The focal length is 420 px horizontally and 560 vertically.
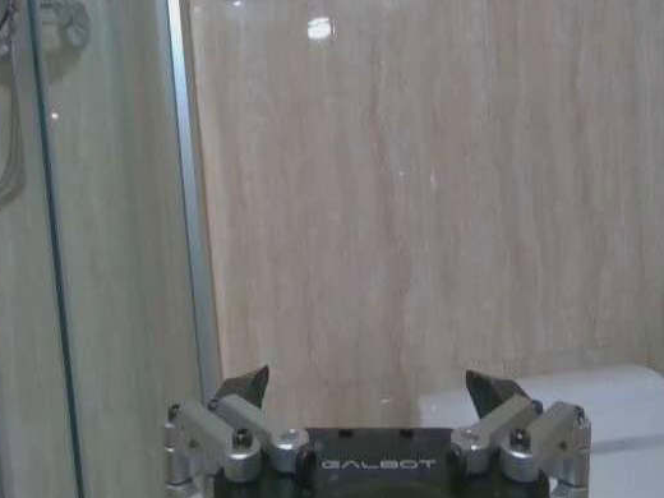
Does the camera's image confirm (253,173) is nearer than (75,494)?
No

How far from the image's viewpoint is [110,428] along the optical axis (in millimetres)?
573

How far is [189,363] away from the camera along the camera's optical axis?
820 mm

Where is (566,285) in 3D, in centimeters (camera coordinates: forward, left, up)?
(82.5, -48.2, -5.6)

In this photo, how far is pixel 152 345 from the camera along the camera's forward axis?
2.329 feet

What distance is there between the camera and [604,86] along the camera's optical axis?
80.6 centimetres

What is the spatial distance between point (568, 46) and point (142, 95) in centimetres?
81.5

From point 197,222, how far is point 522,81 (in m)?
0.684

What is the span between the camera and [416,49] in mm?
823

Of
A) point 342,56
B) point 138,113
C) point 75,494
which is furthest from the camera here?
point 342,56

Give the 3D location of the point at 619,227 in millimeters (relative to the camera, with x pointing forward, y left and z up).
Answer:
(816, -591, 32)

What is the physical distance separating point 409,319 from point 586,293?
0.369 m

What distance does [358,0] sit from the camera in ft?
2.730

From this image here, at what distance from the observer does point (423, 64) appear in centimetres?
82.3

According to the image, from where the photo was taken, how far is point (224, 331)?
871 millimetres

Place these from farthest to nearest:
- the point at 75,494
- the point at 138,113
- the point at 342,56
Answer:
the point at 342,56, the point at 138,113, the point at 75,494

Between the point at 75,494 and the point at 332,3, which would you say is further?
the point at 332,3

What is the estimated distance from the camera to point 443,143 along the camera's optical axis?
2.704ft

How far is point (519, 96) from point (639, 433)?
0.503 m

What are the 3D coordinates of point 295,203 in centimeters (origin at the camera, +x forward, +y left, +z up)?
(84.8, 7.2, 6.9)

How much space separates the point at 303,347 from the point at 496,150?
1.622ft

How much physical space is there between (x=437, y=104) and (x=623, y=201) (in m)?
0.411
